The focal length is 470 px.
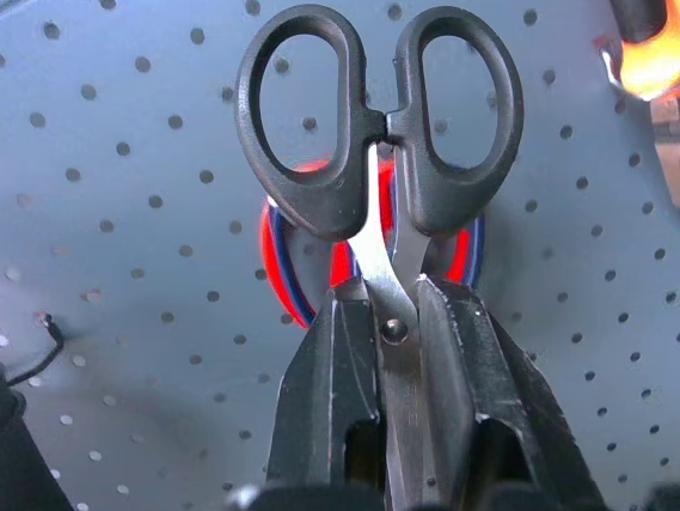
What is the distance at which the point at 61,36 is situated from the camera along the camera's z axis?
0.599 ft

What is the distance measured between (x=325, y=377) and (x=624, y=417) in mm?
231

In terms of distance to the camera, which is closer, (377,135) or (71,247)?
(377,135)

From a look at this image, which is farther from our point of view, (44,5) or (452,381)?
(44,5)

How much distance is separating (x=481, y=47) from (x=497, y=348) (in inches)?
2.58

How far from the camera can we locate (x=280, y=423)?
0.067 metres

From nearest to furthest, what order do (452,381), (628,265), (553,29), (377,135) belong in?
(452,381), (377,135), (553,29), (628,265)

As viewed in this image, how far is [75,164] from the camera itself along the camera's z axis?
0.198 m

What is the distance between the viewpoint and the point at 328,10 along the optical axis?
0.097 m

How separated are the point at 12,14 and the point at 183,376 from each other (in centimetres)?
16.5

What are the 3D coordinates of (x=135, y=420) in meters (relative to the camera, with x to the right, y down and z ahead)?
(-0.103, 0.083, 0.241)

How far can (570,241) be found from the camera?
0.205 m

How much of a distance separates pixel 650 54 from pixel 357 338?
156 mm

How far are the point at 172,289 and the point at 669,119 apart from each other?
215 millimetres

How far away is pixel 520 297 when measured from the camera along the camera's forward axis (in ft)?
0.698

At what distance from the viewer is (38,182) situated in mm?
201

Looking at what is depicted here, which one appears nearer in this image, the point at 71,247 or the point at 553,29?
the point at 553,29

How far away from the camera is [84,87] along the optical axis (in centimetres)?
18.8

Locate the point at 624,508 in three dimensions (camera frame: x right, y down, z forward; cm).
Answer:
(15.6, 13.9, 25.2)

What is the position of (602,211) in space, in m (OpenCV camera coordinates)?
(0.115, -0.019, 0.201)

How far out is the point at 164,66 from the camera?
18.5cm

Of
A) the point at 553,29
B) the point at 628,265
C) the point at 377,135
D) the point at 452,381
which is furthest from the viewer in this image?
the point at 628,265

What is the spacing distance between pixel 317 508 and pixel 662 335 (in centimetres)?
23.4
